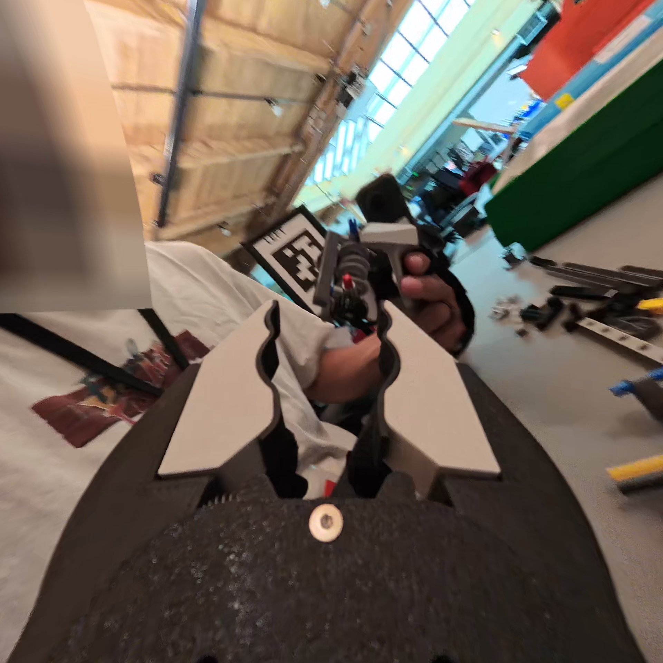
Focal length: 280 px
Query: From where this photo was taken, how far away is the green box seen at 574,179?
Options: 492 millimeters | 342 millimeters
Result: 342 millimeters
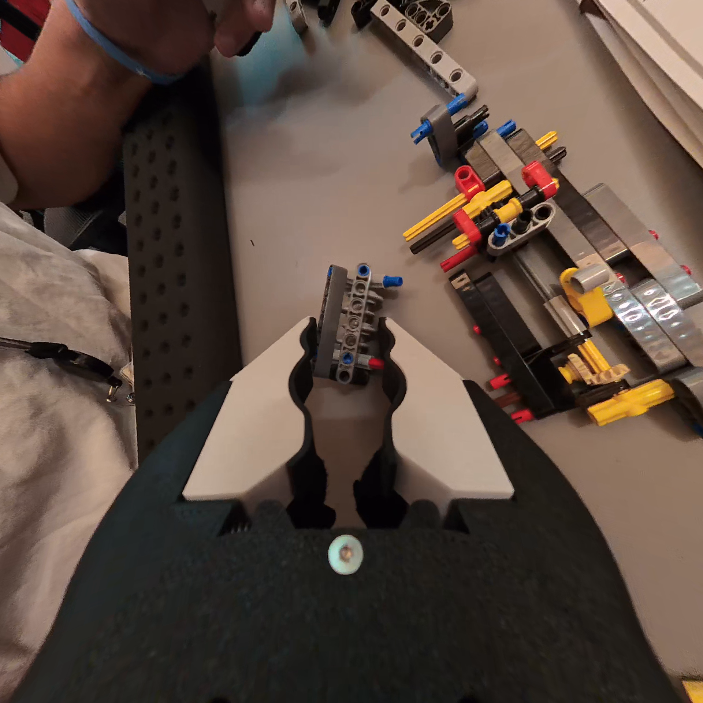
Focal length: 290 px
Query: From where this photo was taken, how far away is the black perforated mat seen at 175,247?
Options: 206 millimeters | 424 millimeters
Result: 206 millimeters
